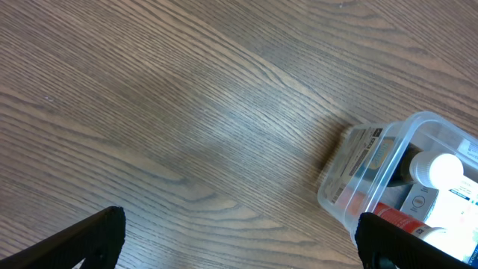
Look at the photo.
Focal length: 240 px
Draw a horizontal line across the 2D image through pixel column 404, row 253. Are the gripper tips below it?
no
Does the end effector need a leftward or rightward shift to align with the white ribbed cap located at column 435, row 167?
right
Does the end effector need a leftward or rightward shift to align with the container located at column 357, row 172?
right
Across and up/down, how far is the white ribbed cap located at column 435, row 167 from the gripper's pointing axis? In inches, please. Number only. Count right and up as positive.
(6.0, -1.3)
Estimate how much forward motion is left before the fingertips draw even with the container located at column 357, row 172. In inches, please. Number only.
4.8
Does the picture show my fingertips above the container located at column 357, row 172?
no
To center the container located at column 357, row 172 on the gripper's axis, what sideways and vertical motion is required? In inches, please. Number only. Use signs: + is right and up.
(4.4, -2.4)
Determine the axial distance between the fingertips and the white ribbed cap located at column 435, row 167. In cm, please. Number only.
8.7
